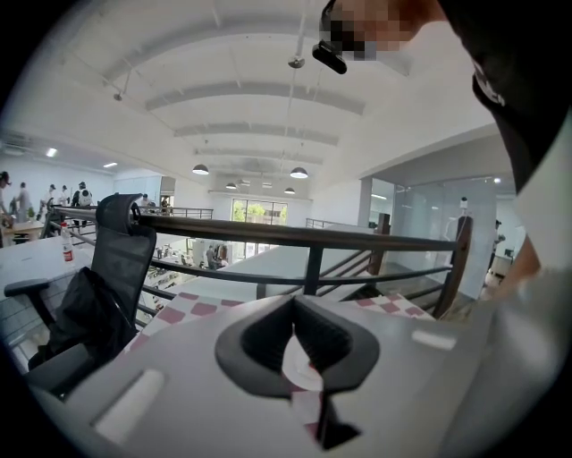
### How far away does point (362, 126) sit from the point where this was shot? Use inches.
98.8 inches.

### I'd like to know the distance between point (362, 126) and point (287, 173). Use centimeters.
351.6 centimeters.

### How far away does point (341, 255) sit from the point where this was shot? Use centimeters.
215.1 centimeters.

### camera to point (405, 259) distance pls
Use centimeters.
308.7 centimeters.

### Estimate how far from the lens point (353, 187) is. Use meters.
3.375 meters.

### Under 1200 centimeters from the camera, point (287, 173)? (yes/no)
Yes.

